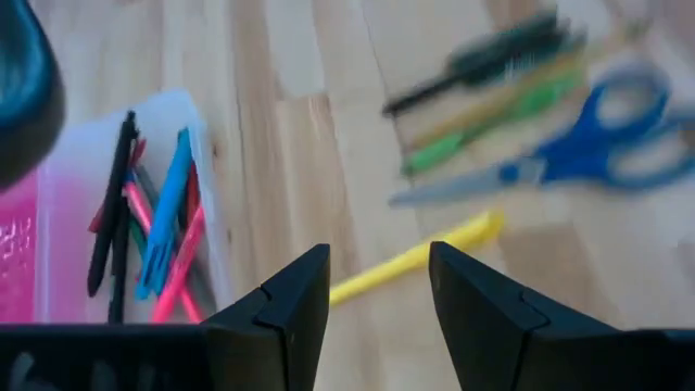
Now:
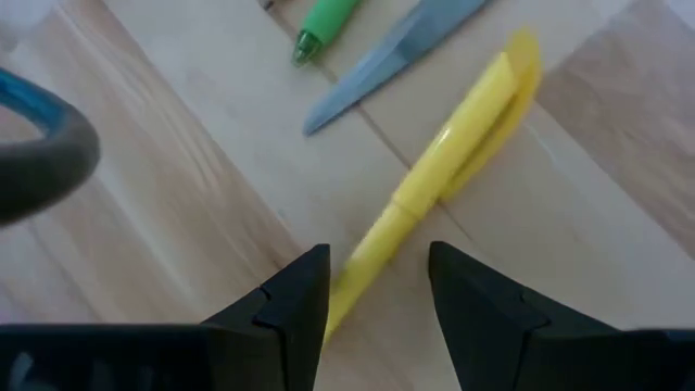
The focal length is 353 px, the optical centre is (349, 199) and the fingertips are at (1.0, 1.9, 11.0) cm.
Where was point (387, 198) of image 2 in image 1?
[405, 251]
